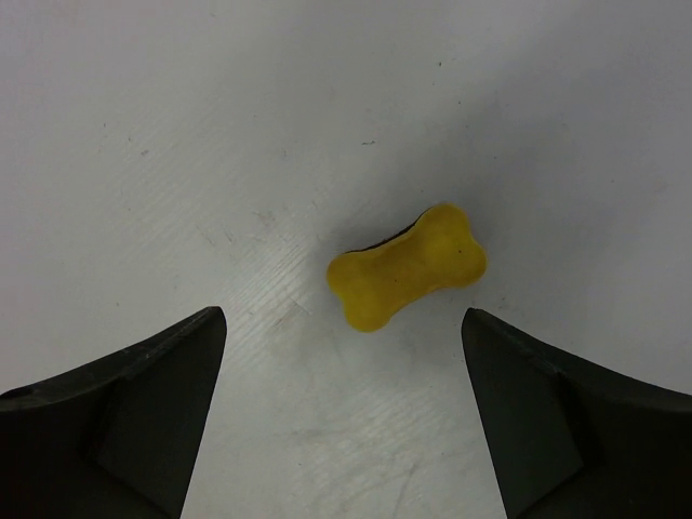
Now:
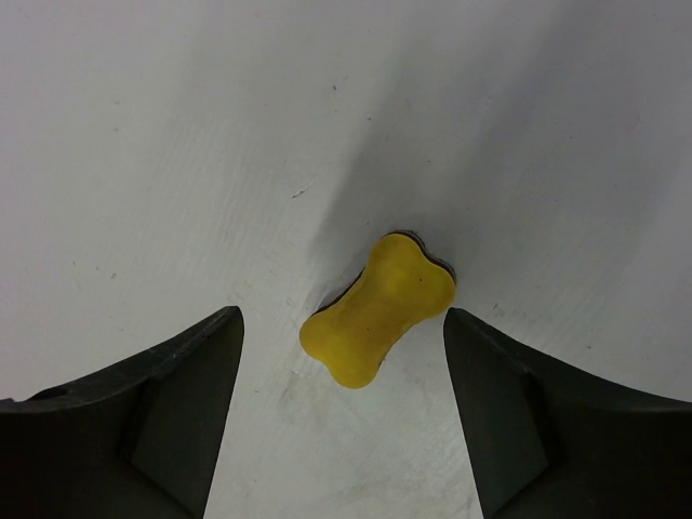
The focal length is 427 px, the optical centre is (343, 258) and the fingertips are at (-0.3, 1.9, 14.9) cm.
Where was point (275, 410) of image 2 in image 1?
[261, 336]
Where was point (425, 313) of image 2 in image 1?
[453, 281]
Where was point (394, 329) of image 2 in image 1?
[420, 287]
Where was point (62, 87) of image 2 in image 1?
out of view
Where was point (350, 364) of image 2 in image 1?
[366, 308]
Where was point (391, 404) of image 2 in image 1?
[380, 360]
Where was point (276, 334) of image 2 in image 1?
[294, 263]
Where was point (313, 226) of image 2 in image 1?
[371, 174]
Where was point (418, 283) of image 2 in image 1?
[457, 254]
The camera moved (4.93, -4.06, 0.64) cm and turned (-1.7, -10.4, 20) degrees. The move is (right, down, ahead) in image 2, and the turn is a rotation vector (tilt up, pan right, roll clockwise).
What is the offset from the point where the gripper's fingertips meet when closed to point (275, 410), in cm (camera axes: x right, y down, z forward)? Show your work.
Match in image 1: (261, 336)
Lens distortion: small
Corrected for the turn = (261, 336) rotated by (1.7, 10.4, -20) degrees = (367, 332)
Parallax in x = 367 − 275 = 92 px
Pixels from centre = 367 − 343 = 24 px
Depth = (focal length × move right − pixels from centre × move ahead) ÷ parallax = (427 × 4.93 − 24 × 0.64) ÷ 92 = (2105.11 − 15.36) ÷ 92 = 2089.75 ÷ 92 = 22.7 cm
Right of the camera = (x − centre x) × depth ÷ focal length = (275 − 343) × 22.7 ÷ 427 = -3.6 cm
Down from the camera = (y − centre y) × depth ÷ focal length = (410 − 258) × 22.7 ÷ 427 = 8.1 cm
Offset = (right, down, depth) − fingertips = (-3.6, 8.1, 22.7) − (-0.3, 1.9, 14.9) = (-3.3, 6.2, 7.8) cm
Would the fingertips close on that exact spot? no
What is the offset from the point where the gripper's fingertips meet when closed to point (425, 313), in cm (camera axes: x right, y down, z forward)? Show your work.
Match in image 1: (453, 281)
Lens distortion: small
Corrected for the turn = (453, 281) rotated by (1.7, 10.4, -20) degrees = (538, 214)
Parallax in x = 538 − 425 = 113 px
Pixels from centre = 538 − 343 = 195 px
Depth = (focal length × move right − pixels from centre × move ahead) ÷ parallax = (427 × 4.93 − 195 × 0.64) ÷ 113 = (2105.11 − 124.8) ÷ 113 = 1980.31 ÷ 113 = 17.5 cm
Right of the camera = (x − centre x) × depth ÷ focal length = (425 − 343) × 17.5 ÷ 427 = 3.4 cm
Down from the camera = (y − centre y) × depth ÷ focal length = (313 − 258) × 17.5 ÷ 427 = 2.3 cm
Offset = (right, down, depth) − fingertips = (3.4, 2.3, 17.5) − (-0.3, 1.9, 14.9) = (3.7, 0.4, 2.6) cm
Would the fingertips close on that exact spot? no
